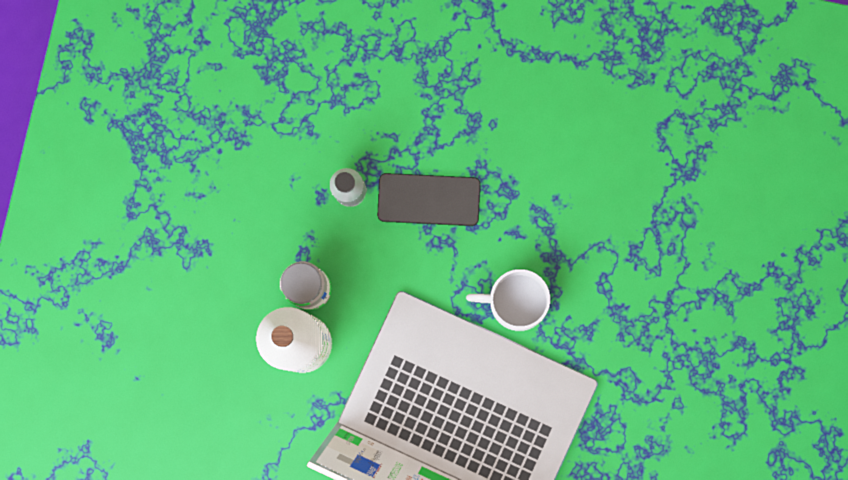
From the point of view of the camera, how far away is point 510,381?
310.8 centimetres

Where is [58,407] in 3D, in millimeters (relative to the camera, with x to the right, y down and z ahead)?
(-559, 256, 3141)

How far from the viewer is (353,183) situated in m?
3.033

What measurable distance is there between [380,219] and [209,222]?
264mm

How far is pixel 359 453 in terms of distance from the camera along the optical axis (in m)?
3.023

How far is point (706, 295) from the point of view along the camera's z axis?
312.0 centimetres

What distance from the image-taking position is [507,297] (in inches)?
123.08

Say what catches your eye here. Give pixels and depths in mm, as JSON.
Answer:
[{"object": "mug", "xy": [517, 300], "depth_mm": 3125}, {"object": "jar", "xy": [305, 285], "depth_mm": 2989}]

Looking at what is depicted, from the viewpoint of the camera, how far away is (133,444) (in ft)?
10.276

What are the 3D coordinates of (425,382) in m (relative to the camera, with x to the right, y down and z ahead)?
(0.002, 0.216, 3.112)

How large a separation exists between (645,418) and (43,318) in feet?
3.060

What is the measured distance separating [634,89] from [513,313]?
0.391m

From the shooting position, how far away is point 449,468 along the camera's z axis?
310.0 cm

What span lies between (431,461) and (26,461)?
24.39 inches

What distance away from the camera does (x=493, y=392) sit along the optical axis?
122.33 inches
